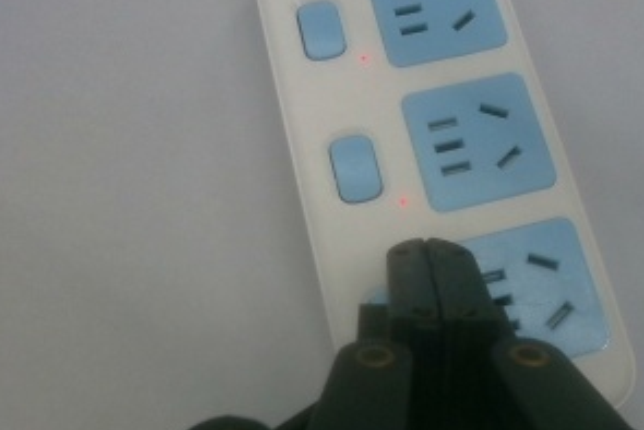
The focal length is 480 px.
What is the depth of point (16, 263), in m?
0.14
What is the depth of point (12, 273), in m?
0.14
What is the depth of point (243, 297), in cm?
14.5
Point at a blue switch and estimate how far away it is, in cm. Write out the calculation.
Position in the image: (352, 164)
Edge pixels: (347, 135), (363, 201)
Span in the image = √((363 - 347)² + (201 - 135)²) = 68 px
Actual span ≈ 1.8 cm
Distance from the camera = focal length × actual span / span in the image = 480 × 1.8 / 68 = 12.7 cm
